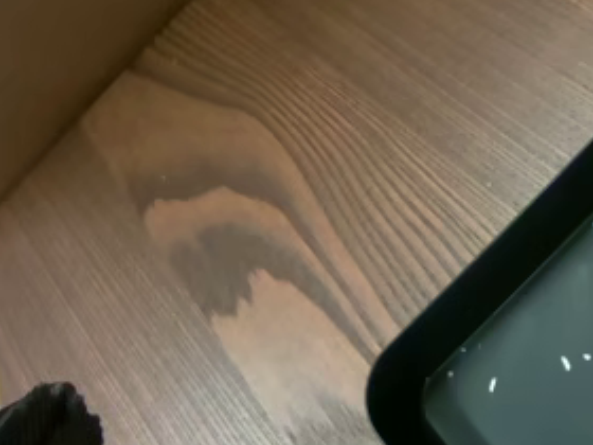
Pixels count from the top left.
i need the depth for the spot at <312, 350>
The depth is 0.371 m.
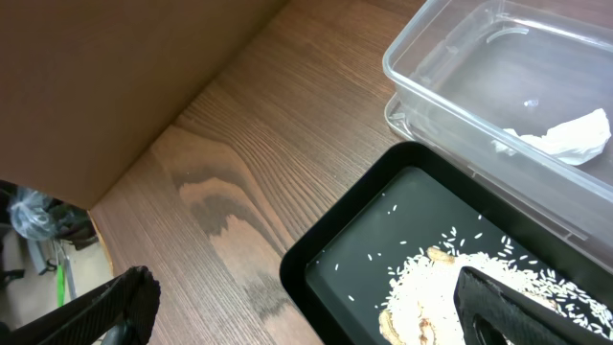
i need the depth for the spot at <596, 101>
The depth is 0.282 m.
